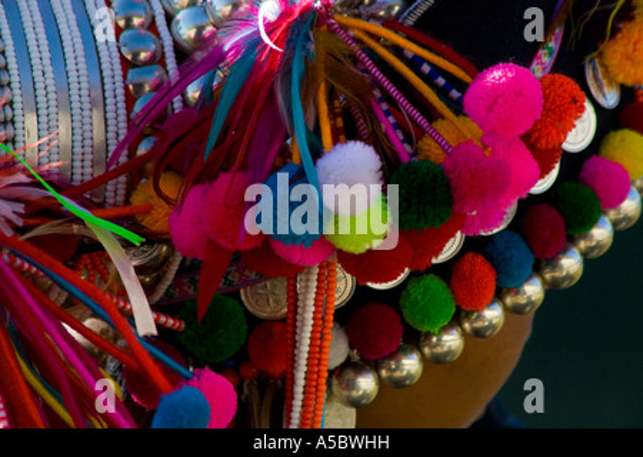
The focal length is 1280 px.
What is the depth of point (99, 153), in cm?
52.0
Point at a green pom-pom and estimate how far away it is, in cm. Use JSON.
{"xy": [423, 194], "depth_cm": 48.7}
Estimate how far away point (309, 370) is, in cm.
53.1
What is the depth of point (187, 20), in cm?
53.6
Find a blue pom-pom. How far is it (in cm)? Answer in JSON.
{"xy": [287, 220], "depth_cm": 47.7}
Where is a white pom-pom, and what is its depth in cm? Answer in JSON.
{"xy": [350, 177], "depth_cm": 47.8}
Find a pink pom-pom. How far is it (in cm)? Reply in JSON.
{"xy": [229, 212], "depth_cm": 49.0}
